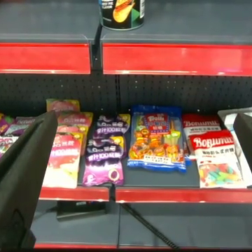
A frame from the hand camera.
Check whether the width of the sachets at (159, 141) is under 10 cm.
No.

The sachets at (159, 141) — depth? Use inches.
25.4

